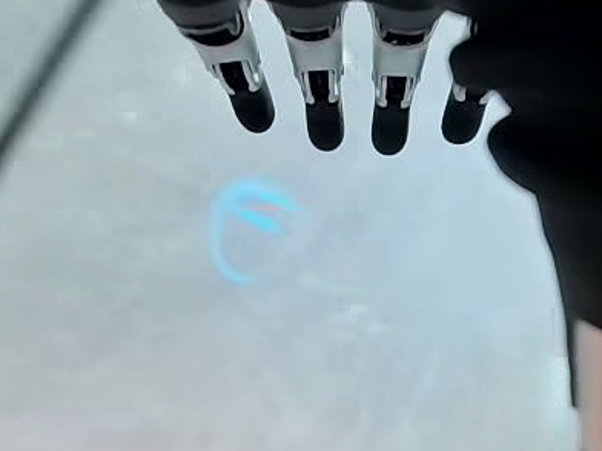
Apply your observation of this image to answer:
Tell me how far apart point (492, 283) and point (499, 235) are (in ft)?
0.149

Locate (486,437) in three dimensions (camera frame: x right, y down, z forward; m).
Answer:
(0.156, 0.180, 0.393)

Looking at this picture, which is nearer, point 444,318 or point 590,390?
point 590,390

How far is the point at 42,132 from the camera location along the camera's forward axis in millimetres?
246

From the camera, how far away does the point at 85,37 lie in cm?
25.9

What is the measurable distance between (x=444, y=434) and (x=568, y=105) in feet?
1.225

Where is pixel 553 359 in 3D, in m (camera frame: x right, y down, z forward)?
(0.251, 0.134, 0.453)

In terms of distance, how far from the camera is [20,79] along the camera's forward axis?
243 mm

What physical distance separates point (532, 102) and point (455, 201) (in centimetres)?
35.4

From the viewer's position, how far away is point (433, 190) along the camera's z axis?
383 mm

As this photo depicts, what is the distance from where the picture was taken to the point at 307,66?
0.496ft

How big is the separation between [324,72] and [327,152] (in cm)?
17.8

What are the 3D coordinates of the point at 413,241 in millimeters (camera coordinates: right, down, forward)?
(88, 13, 367)

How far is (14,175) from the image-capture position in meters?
0.240

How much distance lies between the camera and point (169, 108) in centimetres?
27.7

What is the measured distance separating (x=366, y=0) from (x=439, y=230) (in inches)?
12.53

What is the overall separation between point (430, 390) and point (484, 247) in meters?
0.133

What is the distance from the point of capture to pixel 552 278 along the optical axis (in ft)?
1.515

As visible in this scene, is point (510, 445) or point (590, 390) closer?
point (590, 390)

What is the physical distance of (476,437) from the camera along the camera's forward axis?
38.8 cm
